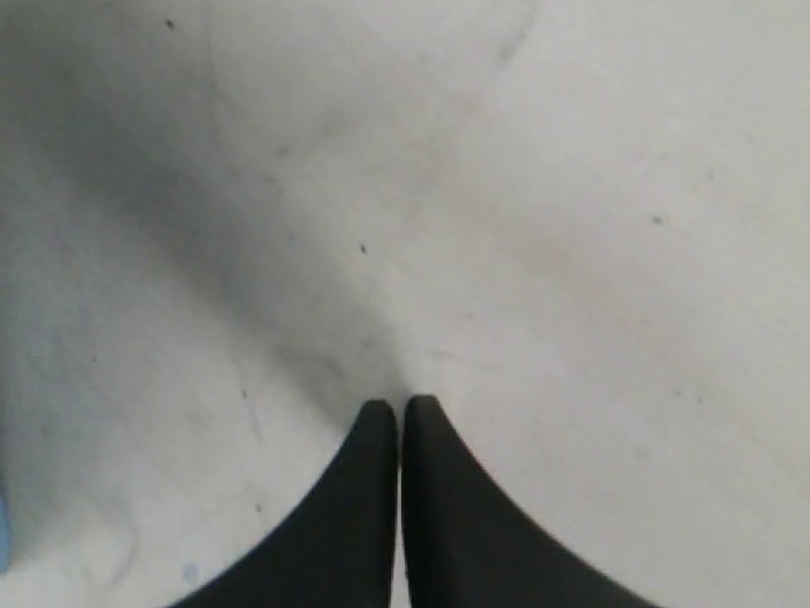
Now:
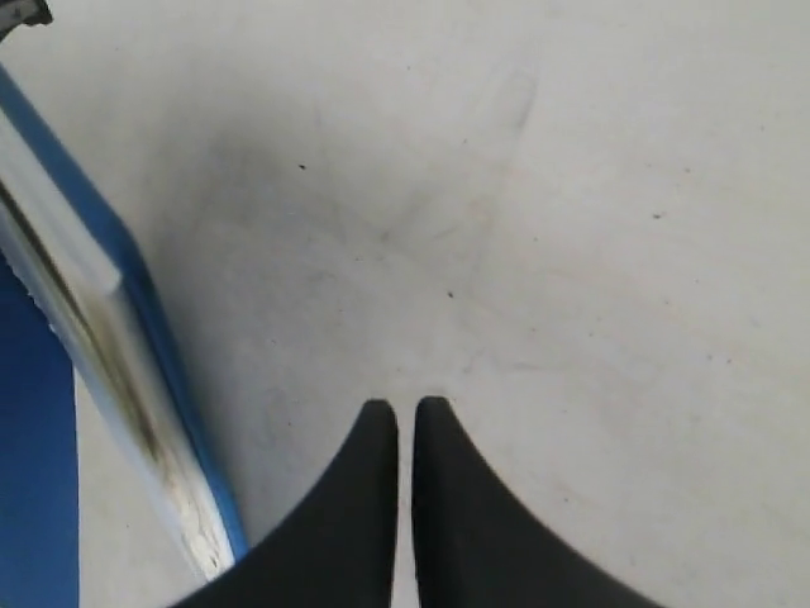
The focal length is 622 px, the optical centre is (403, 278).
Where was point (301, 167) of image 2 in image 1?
[169, 25]
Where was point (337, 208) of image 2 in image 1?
[217, 94]
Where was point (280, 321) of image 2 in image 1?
[102, 225]
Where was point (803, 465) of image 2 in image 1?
[756, 536]
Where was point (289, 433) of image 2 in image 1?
[91, 376]
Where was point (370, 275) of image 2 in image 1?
[251, 196]
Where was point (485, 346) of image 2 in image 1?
[397, 323]
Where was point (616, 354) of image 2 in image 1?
[566, 368]
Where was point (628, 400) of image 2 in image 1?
[567, 425]
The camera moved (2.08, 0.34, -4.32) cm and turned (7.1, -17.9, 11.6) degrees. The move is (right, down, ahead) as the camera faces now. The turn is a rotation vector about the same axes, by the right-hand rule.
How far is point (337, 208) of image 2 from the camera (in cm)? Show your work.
Match in image 1: (217, 94)
Lens distortion: small
With the camera's turn undone = (217, 94) rotated by (-7.1, 17.9, -11.6) degrees = (395, 201)
Shift in x = 395 - 337 = 58 px
Pixels from centre = 395 - 403 = -8 px
Depth = (focal length * move right - pixels from centre * move ahead) / shift = (622 * 2.08 - (-8) * (-4.32)) / 58 = (1293.76 - 34.56) / 58 = 1259.2 / 58 = 21.7 cm
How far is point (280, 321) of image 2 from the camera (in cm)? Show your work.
Match in image 1: (102, 225)
Lens distortion: small
With the camera's turn undone = (102, 225) rotated by (-7.1, 17.9, -11.6) degrees = (319, 341)
Shift in x = 319 - 280 = 39 px
Pixels from centre = 319 - 403 = -84 px
Depth = (focal length * move right - pixels from centre * move ahead) / shift = (622 * 2.08 - (-84) * (-4.32)) / 39 = (1293.76 - 362.88) / 39 = 930.88 / 39 = 23.9 cm
